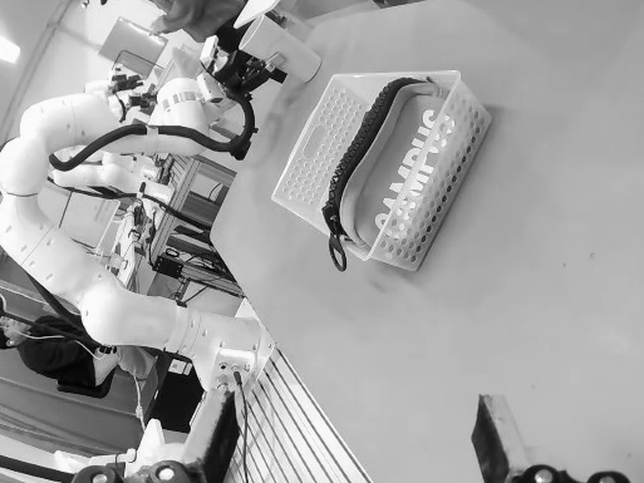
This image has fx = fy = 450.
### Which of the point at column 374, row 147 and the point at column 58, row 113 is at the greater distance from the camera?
point at column 58, row 113

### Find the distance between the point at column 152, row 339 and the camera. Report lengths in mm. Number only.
866

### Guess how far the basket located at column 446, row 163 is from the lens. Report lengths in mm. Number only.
453

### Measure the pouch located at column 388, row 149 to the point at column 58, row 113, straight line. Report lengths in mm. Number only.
665

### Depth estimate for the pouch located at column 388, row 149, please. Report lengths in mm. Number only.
479

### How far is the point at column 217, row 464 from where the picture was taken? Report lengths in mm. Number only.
110

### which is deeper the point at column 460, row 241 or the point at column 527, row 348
point at column 460, row 241

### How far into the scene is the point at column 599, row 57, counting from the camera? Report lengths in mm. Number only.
363

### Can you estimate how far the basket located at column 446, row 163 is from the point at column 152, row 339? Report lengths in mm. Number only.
687

